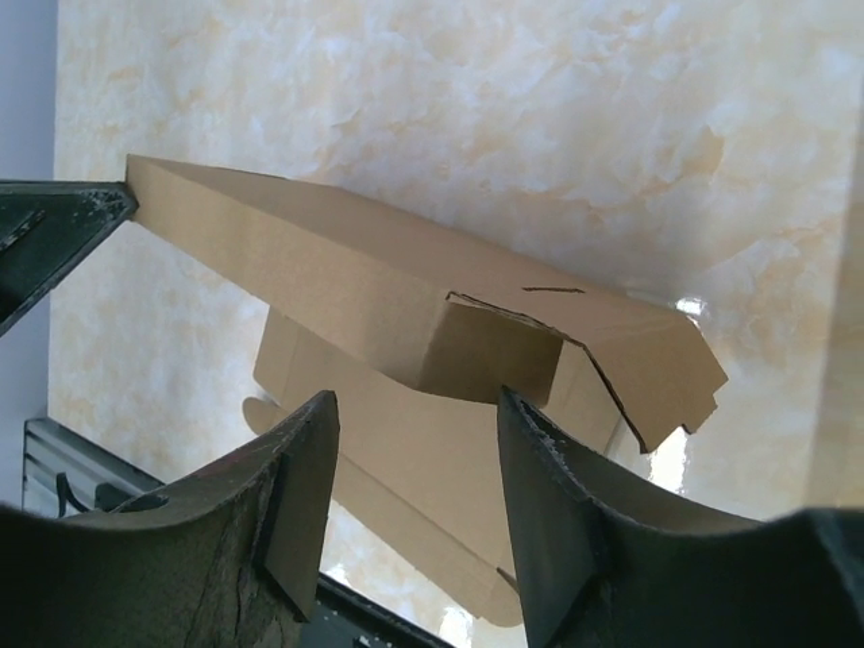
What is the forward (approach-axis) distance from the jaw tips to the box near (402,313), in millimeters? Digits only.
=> 21
